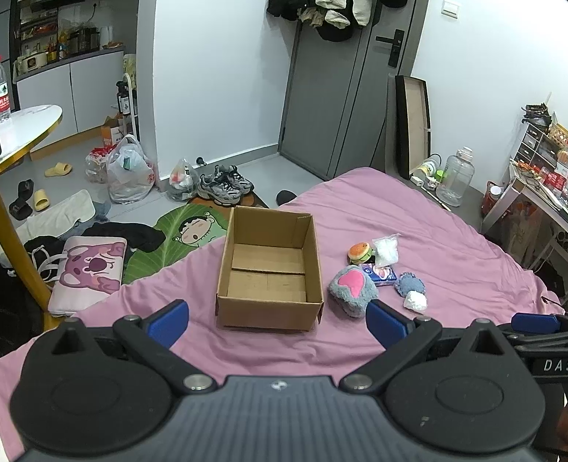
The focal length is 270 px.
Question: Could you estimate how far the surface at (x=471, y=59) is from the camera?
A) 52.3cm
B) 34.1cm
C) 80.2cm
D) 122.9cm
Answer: C

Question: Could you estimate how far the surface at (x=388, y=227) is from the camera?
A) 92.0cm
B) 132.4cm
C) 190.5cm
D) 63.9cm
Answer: D

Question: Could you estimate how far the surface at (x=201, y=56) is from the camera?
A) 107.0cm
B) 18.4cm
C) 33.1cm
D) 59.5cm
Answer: A

